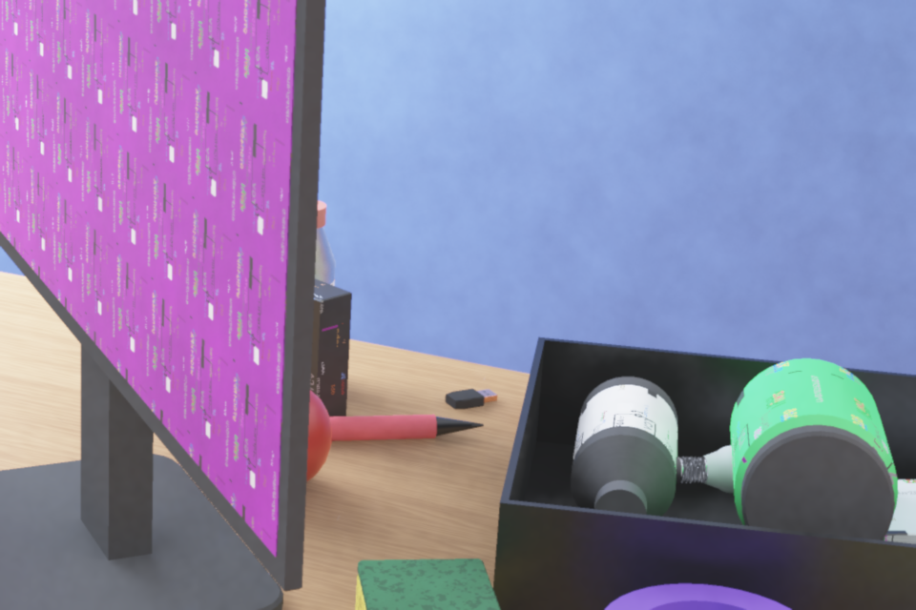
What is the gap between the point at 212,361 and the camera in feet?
2.77

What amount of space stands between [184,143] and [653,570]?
35.1 centimetres

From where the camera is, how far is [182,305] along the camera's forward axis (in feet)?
2.87

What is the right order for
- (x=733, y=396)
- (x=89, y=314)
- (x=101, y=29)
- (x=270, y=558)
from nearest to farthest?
(x=270, y=558), (x=101, y=29), (x=89, y=314), (x=733, y=396)

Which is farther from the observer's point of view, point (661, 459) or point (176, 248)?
point (661, 459)

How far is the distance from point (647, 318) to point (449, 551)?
2.077 feet

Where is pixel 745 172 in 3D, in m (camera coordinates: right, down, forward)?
(0.246, -0.113, 1.650)

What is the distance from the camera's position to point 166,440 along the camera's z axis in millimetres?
917

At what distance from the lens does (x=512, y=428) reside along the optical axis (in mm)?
1307

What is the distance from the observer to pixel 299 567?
79.0cm

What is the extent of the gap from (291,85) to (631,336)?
103.1 centimetres

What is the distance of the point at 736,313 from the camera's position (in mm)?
1690

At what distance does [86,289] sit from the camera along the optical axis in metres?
1.02

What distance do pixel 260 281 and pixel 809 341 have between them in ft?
3.19

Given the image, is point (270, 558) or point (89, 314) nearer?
point (270, 558)

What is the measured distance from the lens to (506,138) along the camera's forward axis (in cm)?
171.8

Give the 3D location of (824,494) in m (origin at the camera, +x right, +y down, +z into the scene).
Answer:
(0.198, 0.102, 1.045)

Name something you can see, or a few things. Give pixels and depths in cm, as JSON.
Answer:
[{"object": "jar", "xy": [812, 453], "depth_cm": 104.0}, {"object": "bulb", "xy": [708, 470], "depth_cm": 120.8}]
